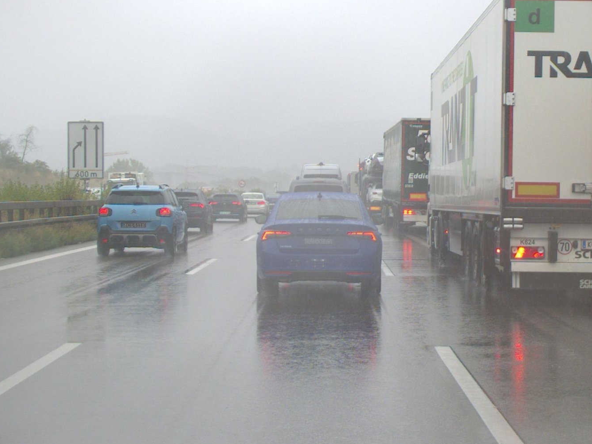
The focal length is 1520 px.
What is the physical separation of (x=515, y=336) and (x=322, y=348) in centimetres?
283

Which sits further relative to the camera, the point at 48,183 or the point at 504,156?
the point at 48,183

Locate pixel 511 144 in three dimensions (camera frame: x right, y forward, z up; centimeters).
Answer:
(268, 1883, 96)

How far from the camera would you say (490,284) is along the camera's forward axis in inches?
745

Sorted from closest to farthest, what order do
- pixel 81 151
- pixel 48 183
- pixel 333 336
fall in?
pixel 333 336 → pixel 48 183 → pixel 81 151

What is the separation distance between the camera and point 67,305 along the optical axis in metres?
53.4

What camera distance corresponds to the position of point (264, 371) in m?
20.2

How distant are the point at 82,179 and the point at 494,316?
118ft

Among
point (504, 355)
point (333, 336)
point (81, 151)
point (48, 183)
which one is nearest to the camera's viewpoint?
point (504, 355)

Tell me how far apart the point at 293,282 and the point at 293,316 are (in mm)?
490

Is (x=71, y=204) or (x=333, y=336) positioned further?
(x=71, y=204)

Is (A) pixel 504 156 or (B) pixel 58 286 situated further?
(B) pixel 58 286

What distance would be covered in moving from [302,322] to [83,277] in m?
34.0

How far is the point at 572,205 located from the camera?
18.8m

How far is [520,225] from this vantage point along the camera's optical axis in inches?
740

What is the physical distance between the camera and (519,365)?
18.8 m

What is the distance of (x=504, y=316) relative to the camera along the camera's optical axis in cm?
1881

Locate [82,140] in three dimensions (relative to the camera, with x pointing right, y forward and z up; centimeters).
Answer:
(-742, 5302, 280)

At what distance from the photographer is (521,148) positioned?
1859cm

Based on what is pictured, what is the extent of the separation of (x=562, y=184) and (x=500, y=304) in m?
1.68

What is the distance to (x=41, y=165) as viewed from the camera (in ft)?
174

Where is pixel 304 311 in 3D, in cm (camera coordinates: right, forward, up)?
(11, 2037, -119)

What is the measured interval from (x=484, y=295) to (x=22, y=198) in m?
27.3
